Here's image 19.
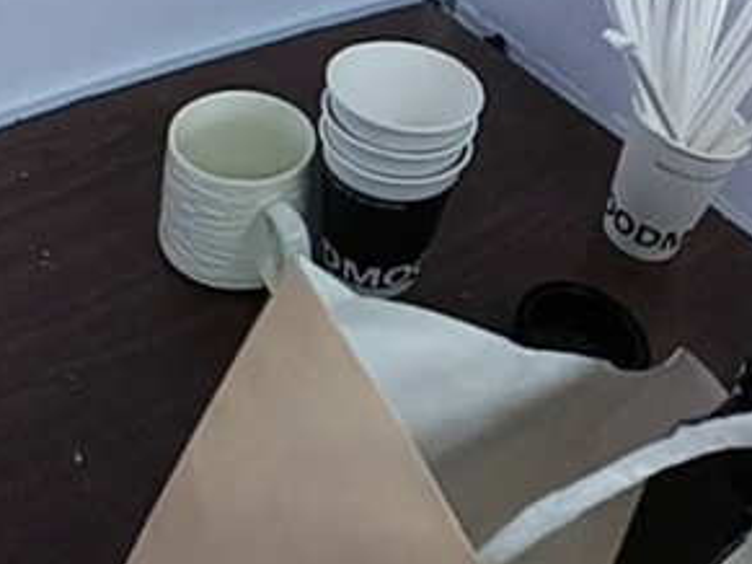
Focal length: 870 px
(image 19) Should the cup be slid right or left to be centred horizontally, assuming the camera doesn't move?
Right.
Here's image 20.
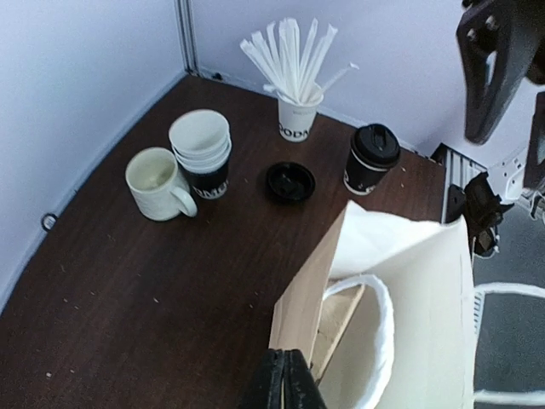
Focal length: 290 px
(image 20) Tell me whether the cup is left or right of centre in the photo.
Right.
